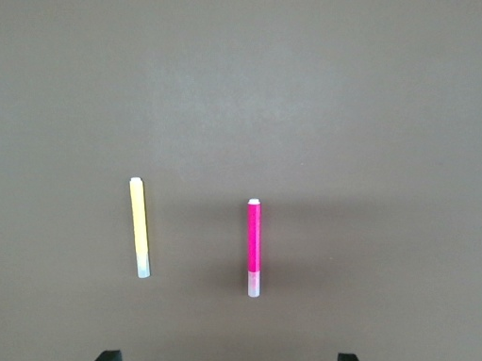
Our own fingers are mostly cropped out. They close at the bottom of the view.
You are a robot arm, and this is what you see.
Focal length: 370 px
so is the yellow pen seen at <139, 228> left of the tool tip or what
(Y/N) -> Y
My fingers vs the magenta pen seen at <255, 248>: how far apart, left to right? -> Close to 1.1 centimetres right.
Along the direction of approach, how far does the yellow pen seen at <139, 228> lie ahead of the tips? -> Something like 32.1 centimetres.
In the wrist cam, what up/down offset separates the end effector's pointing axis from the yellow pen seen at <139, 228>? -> Looks like 2.2 centimetres up.
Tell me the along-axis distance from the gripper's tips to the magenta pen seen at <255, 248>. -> About 31.8 centimetres along the axis.
